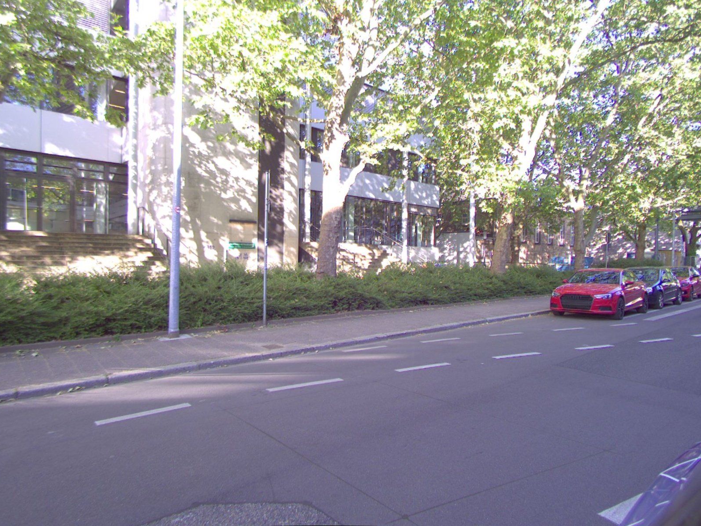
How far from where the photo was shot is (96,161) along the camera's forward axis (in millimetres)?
18442

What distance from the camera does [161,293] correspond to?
8.37 meters

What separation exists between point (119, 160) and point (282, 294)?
13397mm

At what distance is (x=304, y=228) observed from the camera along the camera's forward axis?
21.1 meters

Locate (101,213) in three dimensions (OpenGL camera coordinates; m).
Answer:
(-11.44, 2.20, -19.31)

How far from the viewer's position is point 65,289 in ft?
24.7

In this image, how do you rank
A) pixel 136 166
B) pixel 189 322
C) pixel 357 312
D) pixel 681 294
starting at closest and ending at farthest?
pixel 189 322 → pixel 357 312 → pixel 136 166 → pixel 681 294

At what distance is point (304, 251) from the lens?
20908mm

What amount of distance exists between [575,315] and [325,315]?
7.71 metres

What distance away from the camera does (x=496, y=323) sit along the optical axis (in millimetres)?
11317

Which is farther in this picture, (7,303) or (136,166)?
(136,166)

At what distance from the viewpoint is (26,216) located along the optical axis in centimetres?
1678

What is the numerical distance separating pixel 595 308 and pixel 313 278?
783 centimetres

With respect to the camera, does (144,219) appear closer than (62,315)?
No

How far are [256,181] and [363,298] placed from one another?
8.88m

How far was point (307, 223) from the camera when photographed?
21335 mm

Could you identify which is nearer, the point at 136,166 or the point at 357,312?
the point at 357,312

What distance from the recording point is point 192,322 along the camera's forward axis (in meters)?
8.40

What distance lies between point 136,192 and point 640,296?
1731 cm

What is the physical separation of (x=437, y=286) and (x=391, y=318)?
4.02m

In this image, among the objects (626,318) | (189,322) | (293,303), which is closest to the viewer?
(189,322)

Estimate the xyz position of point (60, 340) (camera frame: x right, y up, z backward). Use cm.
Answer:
(-466, -120, -674)

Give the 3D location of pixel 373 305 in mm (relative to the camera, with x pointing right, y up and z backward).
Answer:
(613, -1101, -11849)
